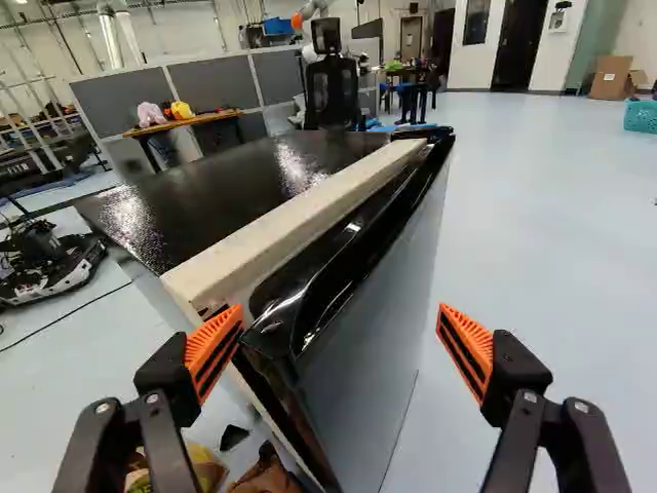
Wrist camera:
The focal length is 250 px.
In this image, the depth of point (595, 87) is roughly 159.9in.
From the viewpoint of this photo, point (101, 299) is 56.1in away.
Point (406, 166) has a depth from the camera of 13.9in.
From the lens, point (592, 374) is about 31.2in away.
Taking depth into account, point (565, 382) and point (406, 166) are 37.1in apart.
